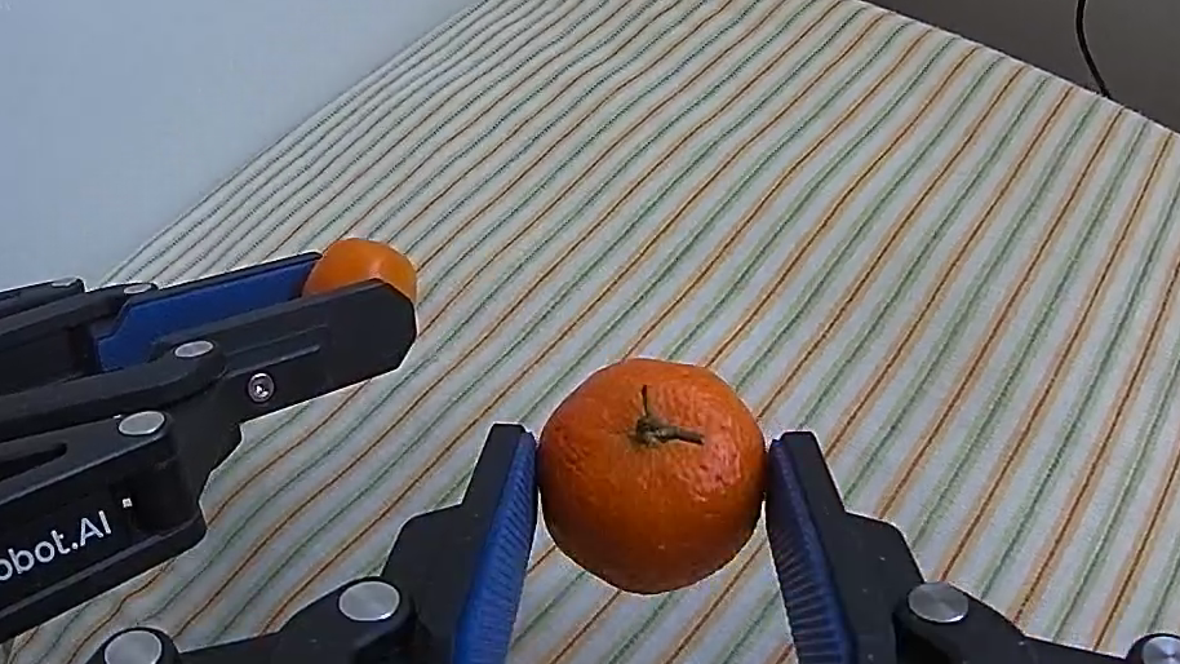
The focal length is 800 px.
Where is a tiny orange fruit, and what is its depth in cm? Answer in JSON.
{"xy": [655, 457], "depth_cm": 11.0}
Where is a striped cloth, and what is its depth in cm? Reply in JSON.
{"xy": [1129, 393], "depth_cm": 16.2}
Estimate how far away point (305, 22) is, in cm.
28.3
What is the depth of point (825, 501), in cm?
9.8
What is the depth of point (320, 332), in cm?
13.7
